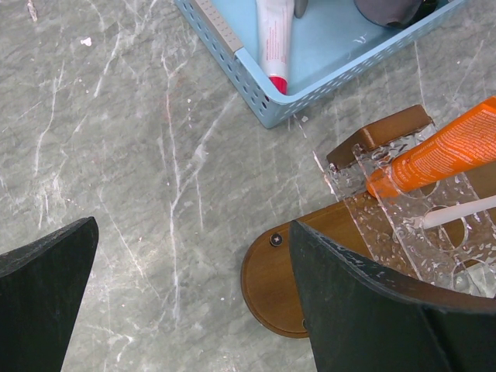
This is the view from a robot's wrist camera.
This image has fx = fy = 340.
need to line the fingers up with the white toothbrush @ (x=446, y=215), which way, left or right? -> Right for the white toothbrush @ (x=446, y=215).
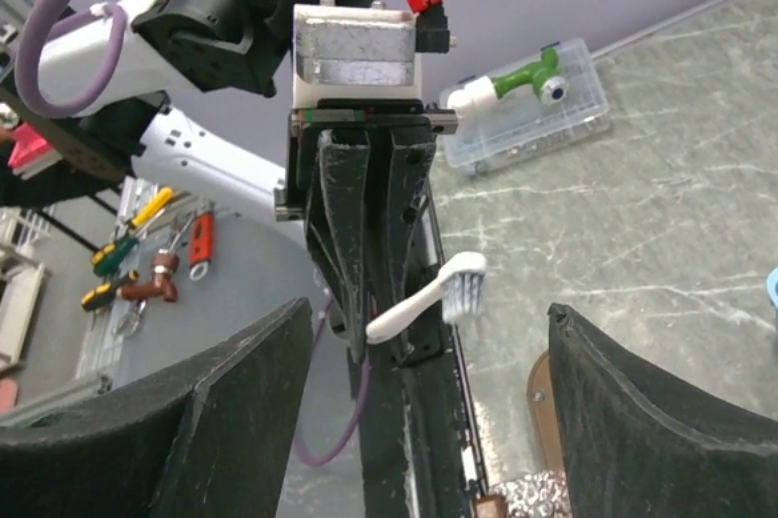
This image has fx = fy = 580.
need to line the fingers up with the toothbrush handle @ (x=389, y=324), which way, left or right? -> Left for the toothbrush handle @ (x=389, y=324).
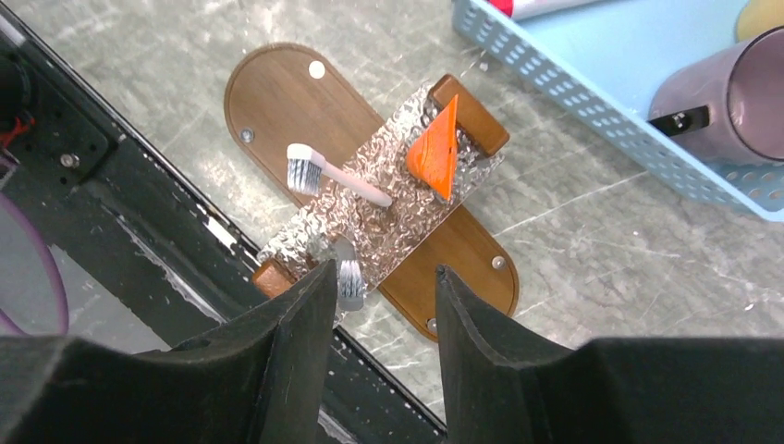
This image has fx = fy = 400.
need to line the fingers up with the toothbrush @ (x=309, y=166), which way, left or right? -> Left for the toothbrush @ (x=309, y=166).
